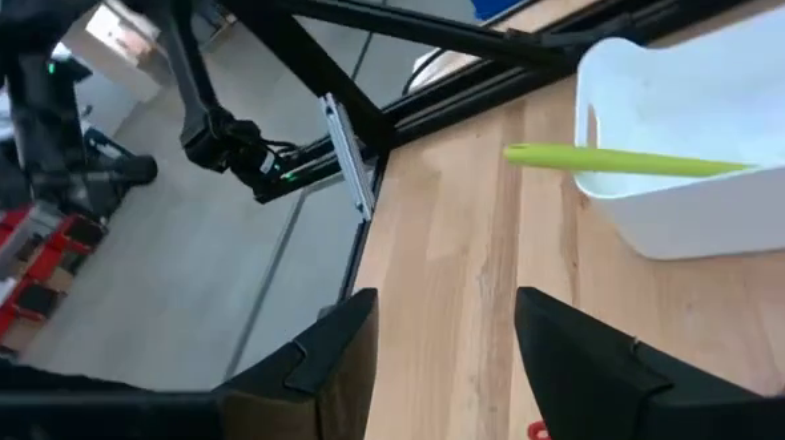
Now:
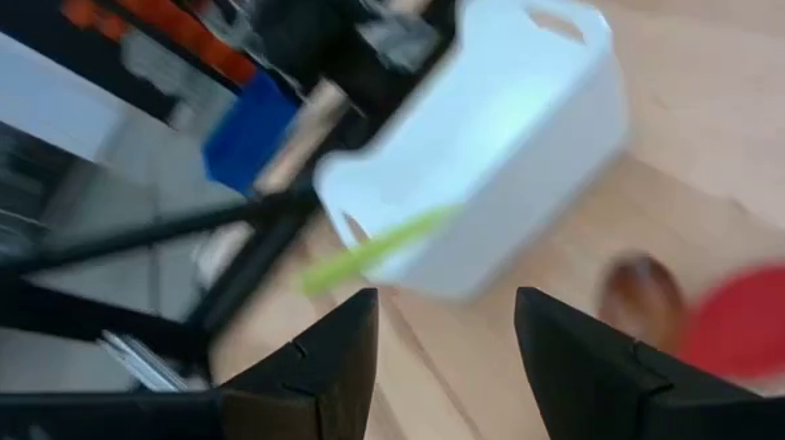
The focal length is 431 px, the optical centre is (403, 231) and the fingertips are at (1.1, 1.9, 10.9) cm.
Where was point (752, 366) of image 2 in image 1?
out of view
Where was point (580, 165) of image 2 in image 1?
out of view
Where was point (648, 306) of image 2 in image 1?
out of view
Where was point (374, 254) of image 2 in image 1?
[599, 168]
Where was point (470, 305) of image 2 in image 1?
[652, 266]
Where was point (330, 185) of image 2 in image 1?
[591, 61]
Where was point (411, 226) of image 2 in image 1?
[658, 164]
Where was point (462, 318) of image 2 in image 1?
[635, 272]
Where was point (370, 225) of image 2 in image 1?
[607, 136]
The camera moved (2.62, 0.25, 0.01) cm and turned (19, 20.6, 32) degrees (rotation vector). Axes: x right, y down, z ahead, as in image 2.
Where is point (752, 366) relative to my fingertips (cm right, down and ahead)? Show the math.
Same point in image 1: out of view, so can't triangulate
Depth: about 18.2 cm
Right of the camera: about 14.9 cm
Down from the camera: about 5.8 cm
From the fingertips = (right, down, depth) - fingertips = (14.9, 5.8, 18.2) - (1.1, 1.9, 10.9) = (13.8, 3.9, 7.3) cm
Between the fingers? no
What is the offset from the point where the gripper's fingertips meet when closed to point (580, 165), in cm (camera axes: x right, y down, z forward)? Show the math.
Same point in image 1: out of view, so can't triangulate
Depth: about 26.0 cm
Right of the camera = (x - centre x) * depth / focal length = (580 - 403) * 26.0 / 431 = 10.7 cm
Down from the camera = (y - centre y) * depth / focal length = (165 - 231) * 26.0 / 431 = -4.0 cm
From the fingertips = (right, down, depth) - fingertips = (10.7, -4.0, 26.0) - (1.1, 1.9, 10.9) = (9.6, -5.9, 15.1) cm
Between the fingers? no
